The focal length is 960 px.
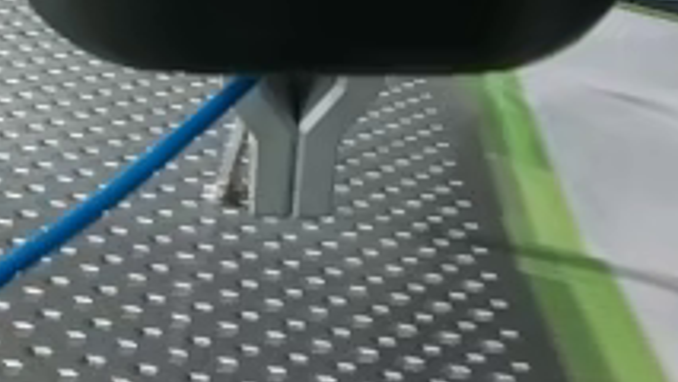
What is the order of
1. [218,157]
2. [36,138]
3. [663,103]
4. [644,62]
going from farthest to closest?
[644,62] > [663,103] > [218,157] > [36,138]

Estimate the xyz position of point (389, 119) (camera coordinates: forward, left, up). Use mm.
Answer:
(587, -30, 43)

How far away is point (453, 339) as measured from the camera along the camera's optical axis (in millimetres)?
435

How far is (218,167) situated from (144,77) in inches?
3.51

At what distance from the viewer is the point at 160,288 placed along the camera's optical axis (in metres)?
0.399

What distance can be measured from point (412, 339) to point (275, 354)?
6.6 cm

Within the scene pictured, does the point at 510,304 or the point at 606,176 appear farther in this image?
the point at 606,176

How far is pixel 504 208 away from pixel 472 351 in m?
0.128

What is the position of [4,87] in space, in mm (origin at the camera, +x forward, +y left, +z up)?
(488, 174, 54)

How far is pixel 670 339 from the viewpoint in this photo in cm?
48.5

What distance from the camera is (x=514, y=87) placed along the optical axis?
679 millimetres

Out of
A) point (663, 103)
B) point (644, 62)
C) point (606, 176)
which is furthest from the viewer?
point (644, 62)

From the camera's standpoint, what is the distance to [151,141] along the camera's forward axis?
48.8 cm

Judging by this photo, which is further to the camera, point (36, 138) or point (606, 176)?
point (606, 176)

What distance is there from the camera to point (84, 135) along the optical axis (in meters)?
0.473

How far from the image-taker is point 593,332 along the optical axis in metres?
0.470

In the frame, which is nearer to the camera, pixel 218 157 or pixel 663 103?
pixel 218 157

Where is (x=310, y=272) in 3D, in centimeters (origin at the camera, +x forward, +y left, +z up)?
(43.9, 1.3, -3.7)

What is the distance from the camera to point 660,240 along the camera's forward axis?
1.866ft

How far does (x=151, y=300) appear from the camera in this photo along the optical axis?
394mm

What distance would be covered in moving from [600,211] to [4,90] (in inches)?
13.29

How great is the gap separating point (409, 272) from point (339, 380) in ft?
0.293

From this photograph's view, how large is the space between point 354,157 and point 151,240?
0.490 ft
